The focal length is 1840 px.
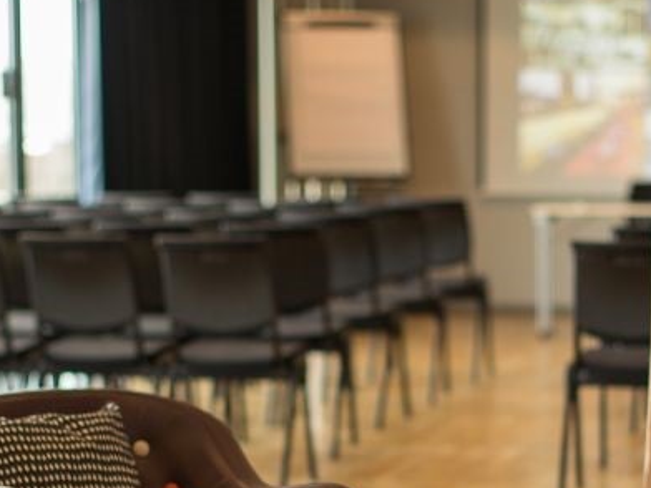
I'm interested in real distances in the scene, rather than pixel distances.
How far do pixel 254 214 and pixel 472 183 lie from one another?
4.59m

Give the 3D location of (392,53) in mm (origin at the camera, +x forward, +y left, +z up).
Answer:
(13428, -490, 1381)

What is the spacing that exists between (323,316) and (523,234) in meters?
6.55

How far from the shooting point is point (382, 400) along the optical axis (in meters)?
8.22

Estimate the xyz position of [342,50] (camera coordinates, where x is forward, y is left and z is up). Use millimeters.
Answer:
(13388, -127, 1401)

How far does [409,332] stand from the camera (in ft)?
39.5

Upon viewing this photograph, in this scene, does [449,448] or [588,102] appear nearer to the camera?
[449,448]

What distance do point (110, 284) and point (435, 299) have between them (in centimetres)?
258

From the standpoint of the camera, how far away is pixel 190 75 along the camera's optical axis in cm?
1316

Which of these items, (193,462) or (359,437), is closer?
(193,462)

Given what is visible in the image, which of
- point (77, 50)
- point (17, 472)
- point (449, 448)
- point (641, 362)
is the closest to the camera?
point (17, 472)

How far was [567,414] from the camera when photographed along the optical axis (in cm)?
648

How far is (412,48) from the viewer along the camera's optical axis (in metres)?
13.7

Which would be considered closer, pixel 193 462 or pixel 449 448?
pixel 193 462

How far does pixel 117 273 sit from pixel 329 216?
6.87 feet

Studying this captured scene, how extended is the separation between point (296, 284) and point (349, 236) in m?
1.03

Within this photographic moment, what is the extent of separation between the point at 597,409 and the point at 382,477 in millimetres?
1932

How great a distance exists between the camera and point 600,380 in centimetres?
629

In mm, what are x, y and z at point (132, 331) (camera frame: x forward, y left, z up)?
(6939, 730, -329)

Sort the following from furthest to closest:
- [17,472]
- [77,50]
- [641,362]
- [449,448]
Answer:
[77,50], [449,448], [641,362], [17,472]

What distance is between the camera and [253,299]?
6.61 m

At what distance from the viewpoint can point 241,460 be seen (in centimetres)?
348

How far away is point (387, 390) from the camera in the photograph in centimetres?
907
